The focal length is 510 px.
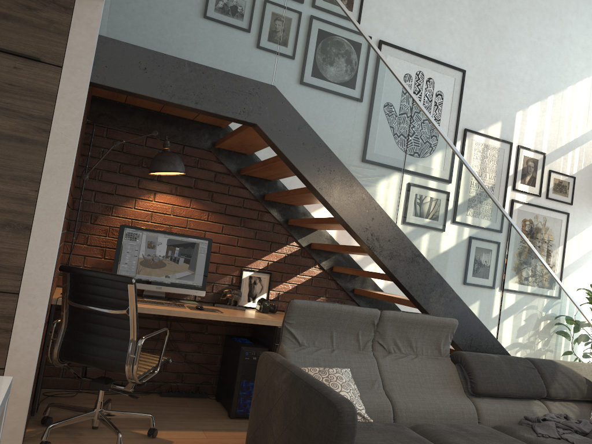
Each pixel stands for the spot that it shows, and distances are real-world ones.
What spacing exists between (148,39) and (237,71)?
0.55 m

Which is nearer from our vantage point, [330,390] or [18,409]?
[330,390]

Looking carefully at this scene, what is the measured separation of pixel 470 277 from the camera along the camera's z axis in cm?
385

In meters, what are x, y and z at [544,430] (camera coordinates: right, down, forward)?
(1.51, 1.26, 3.11)

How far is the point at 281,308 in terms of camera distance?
14.8 ft

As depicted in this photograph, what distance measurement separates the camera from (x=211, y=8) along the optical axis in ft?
10.2

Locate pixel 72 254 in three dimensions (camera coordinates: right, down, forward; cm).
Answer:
(-168, 25, 386)

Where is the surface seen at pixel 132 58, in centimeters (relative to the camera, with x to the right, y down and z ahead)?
(-92, -92, 287)

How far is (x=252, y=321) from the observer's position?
12.3ft

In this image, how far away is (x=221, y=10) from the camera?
10.2 feet

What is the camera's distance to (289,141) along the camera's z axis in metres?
3.24

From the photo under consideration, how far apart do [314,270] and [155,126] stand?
1.84 metres

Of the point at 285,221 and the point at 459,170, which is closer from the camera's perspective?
the point at 459,170

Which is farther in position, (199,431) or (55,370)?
(55,370)

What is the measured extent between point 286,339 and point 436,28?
368 centimetres

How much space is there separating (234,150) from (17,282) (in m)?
2.15

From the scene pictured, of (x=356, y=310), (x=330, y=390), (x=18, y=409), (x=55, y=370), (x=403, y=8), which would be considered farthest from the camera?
(x=403, y=8)

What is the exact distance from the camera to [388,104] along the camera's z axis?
3.58 m

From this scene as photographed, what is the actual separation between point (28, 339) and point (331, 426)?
1536mm

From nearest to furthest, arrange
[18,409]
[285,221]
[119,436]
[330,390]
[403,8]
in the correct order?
[330,390] → [18,409] → [119,436] → [285,221] → [403,8]

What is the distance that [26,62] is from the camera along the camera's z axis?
2528mm

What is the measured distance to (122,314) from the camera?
2.87m

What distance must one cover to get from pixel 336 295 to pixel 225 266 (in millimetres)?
1089
